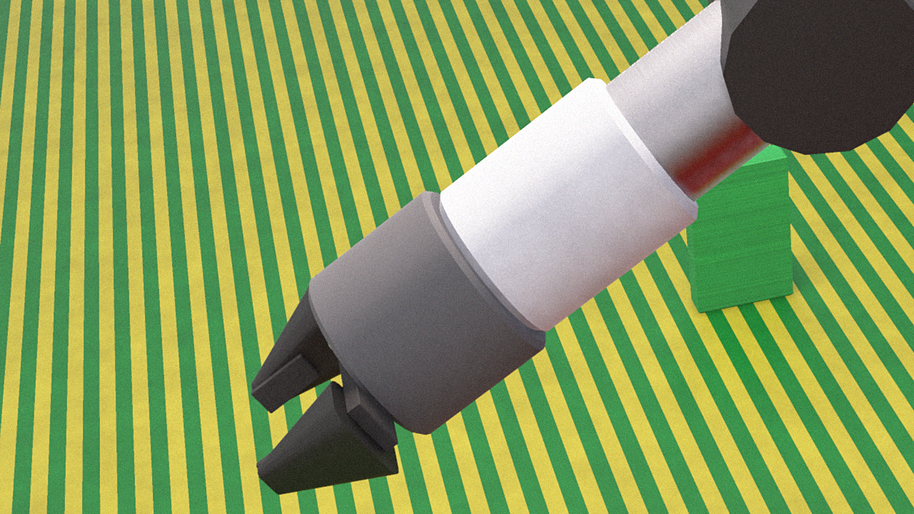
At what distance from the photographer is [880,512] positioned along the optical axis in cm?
198.4

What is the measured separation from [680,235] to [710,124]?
1894 millimetres

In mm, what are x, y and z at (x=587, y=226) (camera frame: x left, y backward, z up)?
(-44, -630, 10)

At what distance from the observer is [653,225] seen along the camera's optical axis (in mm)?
635

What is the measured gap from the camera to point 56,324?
2522 millimetres

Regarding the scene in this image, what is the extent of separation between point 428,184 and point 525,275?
2087 millimetres

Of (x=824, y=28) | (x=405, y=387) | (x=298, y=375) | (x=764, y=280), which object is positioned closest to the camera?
(x=824, y=28)

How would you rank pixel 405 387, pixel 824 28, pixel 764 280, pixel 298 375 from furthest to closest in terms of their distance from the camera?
1. pixel 764 280
2. pixel 298 375
3. pixel 405 387
4. pixel 824 28

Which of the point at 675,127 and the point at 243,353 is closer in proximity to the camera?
the point at 675,127

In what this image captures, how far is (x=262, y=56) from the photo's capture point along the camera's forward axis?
317.3 cm

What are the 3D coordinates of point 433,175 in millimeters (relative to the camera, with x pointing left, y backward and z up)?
(34, -2738, 119)

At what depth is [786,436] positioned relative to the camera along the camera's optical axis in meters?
2.114

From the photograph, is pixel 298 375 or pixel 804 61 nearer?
pixel 804 61

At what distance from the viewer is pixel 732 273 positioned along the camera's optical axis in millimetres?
2318

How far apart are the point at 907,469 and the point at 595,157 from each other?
1.504 meters

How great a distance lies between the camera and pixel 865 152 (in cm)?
263.3

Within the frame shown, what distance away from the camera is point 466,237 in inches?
25.11

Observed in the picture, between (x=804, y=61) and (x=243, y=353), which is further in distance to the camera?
(x=243, y=353)

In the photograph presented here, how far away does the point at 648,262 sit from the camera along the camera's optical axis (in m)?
2.462

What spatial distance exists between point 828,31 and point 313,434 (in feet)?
0.715

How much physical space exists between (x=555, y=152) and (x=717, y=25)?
0.228 feet

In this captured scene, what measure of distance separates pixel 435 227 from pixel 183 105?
246.1cm

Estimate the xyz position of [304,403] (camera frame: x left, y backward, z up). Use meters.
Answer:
(0.188, -2.291, -0.181)
